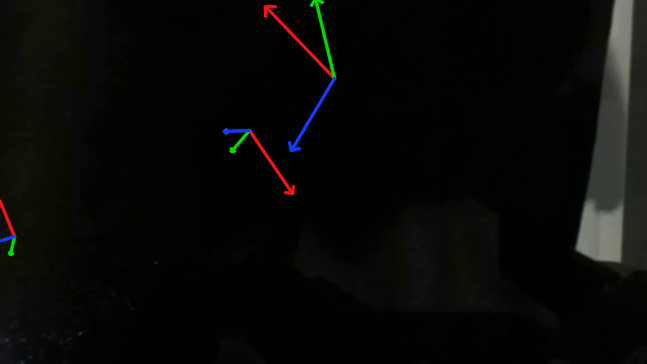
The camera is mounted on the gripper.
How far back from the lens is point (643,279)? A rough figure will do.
about 113 millimetres
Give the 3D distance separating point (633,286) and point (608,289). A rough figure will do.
about 22 millimetres
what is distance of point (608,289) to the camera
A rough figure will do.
about 98 millimetres
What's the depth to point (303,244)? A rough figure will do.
about 140 millimetres
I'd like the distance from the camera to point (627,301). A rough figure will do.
about 110 millimetres
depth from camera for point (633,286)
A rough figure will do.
about 112 millimetres
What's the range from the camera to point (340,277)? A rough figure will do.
about 147 millimetres
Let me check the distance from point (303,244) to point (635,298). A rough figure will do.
about 102 millimetres
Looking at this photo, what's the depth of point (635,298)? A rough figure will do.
about 110 millimetres
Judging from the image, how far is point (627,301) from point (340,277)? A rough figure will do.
about 89 millimetres
